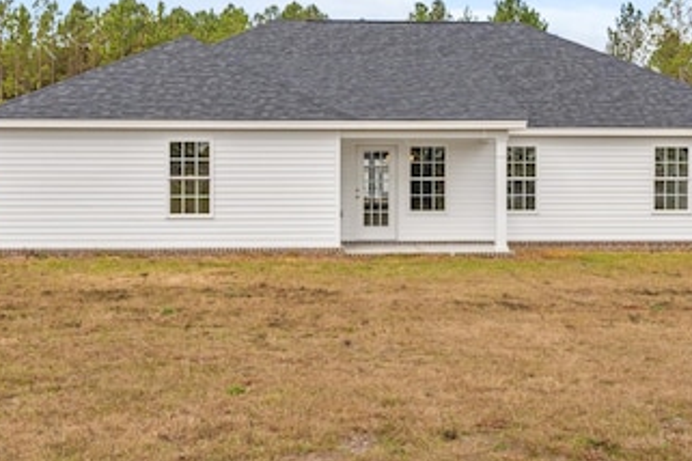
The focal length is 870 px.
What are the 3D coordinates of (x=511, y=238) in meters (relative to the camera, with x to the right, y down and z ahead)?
(3.80, 0.16, 19.69)

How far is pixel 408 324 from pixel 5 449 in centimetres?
547

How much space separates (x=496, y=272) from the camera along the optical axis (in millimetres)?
15469

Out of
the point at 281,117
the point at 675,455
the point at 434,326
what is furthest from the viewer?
the point at 281,117

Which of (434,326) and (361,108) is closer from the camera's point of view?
(434,326)

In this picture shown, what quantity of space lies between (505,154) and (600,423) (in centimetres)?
1259

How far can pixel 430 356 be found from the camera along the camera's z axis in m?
8.53

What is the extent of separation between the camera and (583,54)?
22556mm

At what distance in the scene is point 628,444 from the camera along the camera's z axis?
5.73 meters

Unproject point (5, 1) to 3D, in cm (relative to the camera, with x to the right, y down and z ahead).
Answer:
(-2734, -1853, 7013)

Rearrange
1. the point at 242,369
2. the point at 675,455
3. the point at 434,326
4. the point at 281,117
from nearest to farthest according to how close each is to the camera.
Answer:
the point at 675,455 < the point at 242,369 < the point at 434,326 < the point at 281,117

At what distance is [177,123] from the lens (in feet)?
58.3

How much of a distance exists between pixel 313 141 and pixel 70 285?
6226 mm

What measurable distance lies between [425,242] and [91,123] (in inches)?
298

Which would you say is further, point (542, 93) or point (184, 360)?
point (542, 93)

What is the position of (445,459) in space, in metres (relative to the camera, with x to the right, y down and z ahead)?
(0.62, 1.42, 5.47)

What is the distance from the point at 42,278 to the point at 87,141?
13.9 feet

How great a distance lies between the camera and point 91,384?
292 inches

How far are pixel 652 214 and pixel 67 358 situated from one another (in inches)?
581

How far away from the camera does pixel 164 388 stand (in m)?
7.26

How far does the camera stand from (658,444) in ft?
18.7

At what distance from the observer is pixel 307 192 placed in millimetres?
18260

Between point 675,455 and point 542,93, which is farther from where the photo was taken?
point 542,93
